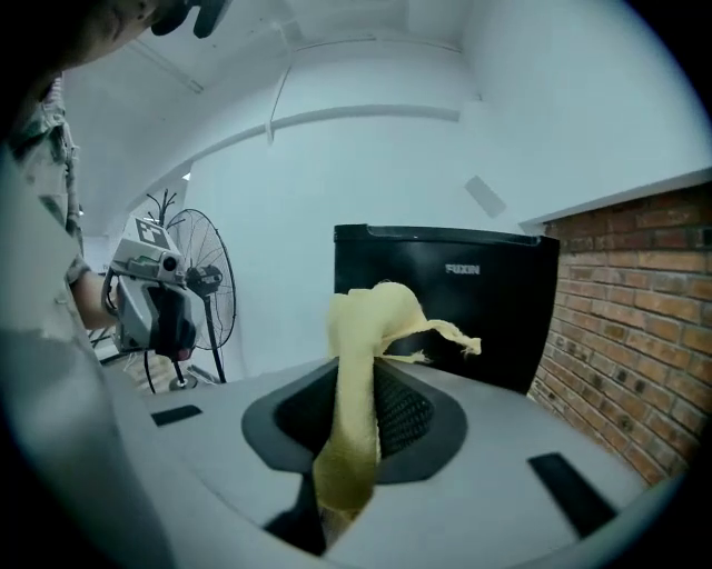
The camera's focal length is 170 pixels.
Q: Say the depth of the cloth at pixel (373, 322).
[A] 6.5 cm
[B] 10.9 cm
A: B
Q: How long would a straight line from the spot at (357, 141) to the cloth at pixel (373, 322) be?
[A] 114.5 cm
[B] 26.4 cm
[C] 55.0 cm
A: A
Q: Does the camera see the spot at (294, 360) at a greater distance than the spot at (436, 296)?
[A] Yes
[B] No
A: A
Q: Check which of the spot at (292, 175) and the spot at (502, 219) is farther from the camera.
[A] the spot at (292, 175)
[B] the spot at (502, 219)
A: A
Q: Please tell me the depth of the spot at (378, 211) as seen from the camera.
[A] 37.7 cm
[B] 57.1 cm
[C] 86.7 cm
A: C
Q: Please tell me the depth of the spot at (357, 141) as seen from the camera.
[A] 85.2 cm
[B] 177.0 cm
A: A
